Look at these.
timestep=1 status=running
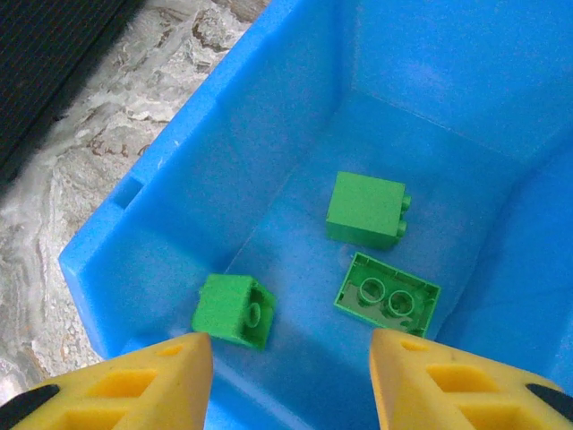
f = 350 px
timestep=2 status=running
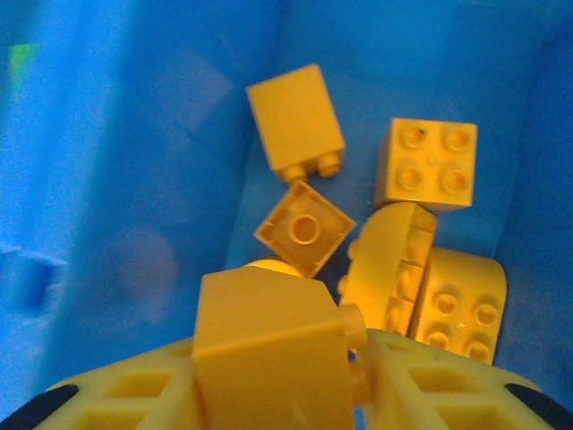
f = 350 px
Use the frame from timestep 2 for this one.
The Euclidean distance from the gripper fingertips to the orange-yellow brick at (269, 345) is 0.03 m.
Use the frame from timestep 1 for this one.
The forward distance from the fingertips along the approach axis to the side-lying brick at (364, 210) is 0.10 m.
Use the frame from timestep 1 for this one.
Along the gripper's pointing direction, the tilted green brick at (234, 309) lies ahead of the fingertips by 0.07 m.
